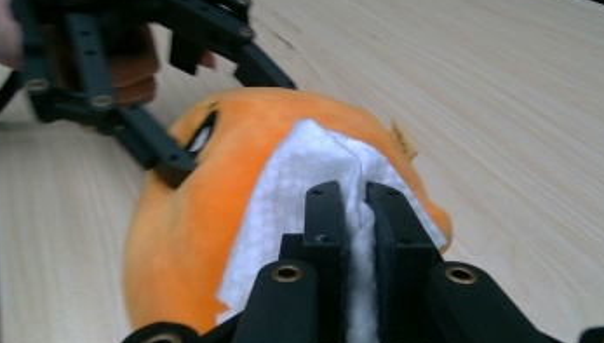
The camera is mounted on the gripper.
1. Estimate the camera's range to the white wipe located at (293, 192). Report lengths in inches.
About 3.9 in
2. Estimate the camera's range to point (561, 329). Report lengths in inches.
About 6.8 in
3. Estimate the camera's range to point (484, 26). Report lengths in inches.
About 15.5 in
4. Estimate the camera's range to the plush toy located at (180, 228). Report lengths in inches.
About 4.4 in
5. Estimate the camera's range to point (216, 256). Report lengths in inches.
About 3.8 in
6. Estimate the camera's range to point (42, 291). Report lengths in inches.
About 8.0 in
